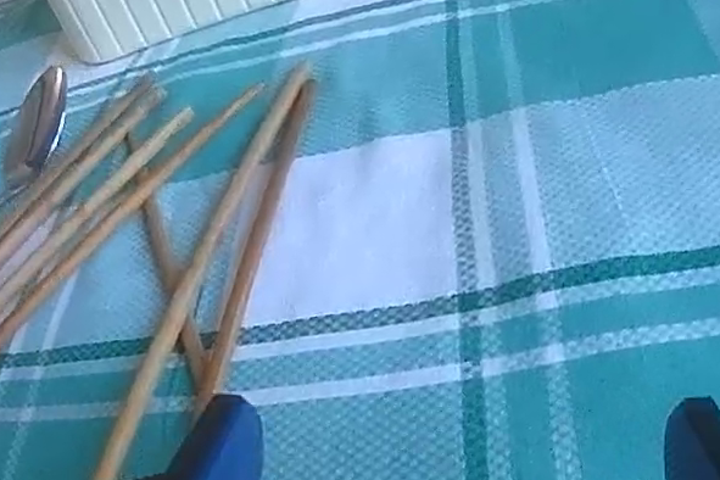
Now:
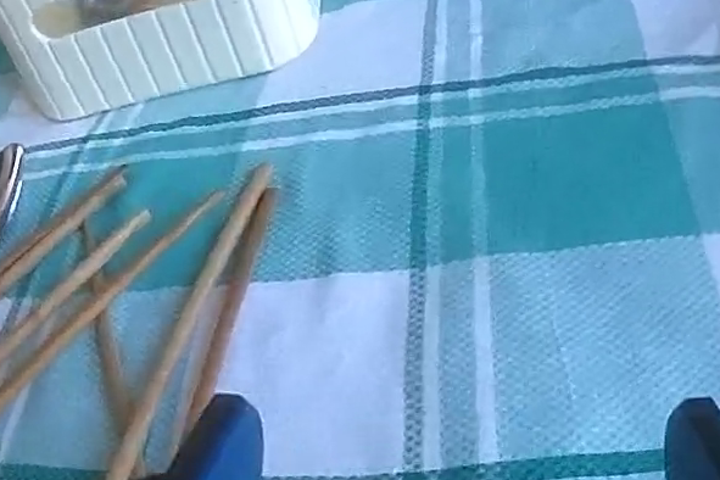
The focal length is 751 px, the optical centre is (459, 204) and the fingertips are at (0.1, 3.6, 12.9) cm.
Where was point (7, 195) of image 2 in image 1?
[54, 114]
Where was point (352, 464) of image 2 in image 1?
[406, 293]
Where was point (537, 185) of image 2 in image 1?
[565, 49]
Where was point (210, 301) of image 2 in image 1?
[255, 177]
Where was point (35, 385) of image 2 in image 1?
[82, 272]
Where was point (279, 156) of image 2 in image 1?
[316, 56]
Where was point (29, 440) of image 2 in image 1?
[76, 322]
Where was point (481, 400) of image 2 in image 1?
[531, 220]
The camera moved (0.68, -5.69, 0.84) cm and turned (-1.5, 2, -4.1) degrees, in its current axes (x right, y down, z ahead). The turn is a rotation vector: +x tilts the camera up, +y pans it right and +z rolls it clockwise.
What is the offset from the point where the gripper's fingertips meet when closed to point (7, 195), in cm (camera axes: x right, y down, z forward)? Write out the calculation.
Match in image 1: (54, 114)
Lens distortion: too large to triangulate
Depth by eye ~ 29.5 cm
Right of the camera ~ -20.4 cm
Down from the camera ~ -0.4 cm
From the fingertips = (right, down, depth) - fingertips = (-20.4, -0.4, 29.5) - (0.1, 3.6, 12.9) = (-20.5, -4.0, 16.6) cm
Between the fingers? no
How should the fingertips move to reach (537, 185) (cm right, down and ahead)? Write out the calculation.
Match in image 1: (565, 49)
Lens distortion: small
Corrected for the turn = (565, 49) rotated by (1.5, -2, 4.1) degrees = (550, 36)
Shift in y = 36 - 185 = -149 px
Pixels from centre = 36 - 204 = -168 px
Depth = (focal length * move down - pixels from centre * move ahead) / shift = (751 * (-5.69) - (-168) * 0.84) / (-149) = (-4273.19 - (-141.12)) / (-149) = -4132.07 / (-149) = 27.7 cm
Right of the camera = (x - centre x) * depth / focal length = (537 - 459) * 27.7 / 751 = 2.9 cm
Down from the camera = (y - centre y) * depth / focal length = (185 - 204) * 27.7 / 751 = -0.7 cm
From the fingertips = (right, down, depth) - fingertips = (2.9, -0.7, 27.7) - (0.1, 3.6, 12.9) = (2.8, -4.3, 14.8) cm
Between the fingers? no
